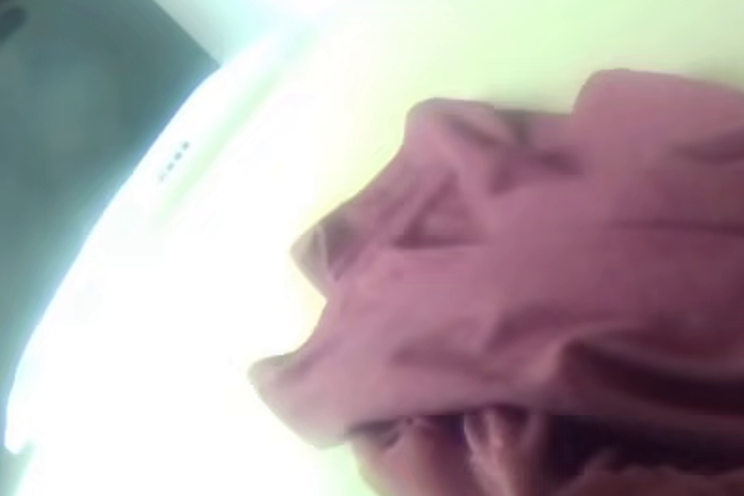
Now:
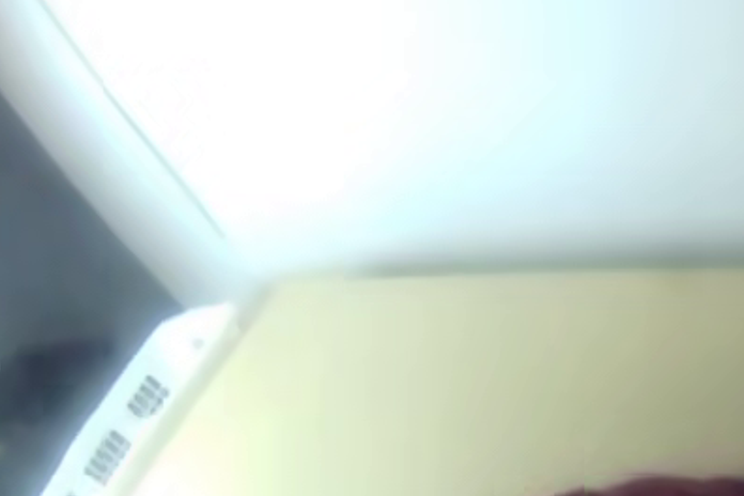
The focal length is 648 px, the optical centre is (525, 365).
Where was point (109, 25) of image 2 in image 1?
out of view
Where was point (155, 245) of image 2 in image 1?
[201, 11]
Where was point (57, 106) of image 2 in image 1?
out of view
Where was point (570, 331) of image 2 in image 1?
out of view
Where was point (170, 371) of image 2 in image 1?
[208, 133]
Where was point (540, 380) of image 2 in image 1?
[723, 55]
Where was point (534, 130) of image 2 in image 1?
out of view
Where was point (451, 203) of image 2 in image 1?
out of view
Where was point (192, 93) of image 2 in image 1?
out of view
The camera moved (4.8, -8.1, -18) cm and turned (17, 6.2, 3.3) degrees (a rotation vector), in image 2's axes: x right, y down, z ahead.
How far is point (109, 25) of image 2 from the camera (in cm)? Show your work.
Same point in image 1: out of view, so can't triangulate
Depth ≈ 77.8 cm
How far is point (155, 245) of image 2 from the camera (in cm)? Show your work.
Same point in image 1: (201, 11)
Lens distortion: too large to triangulate
Depth ≈ 139.5 cm
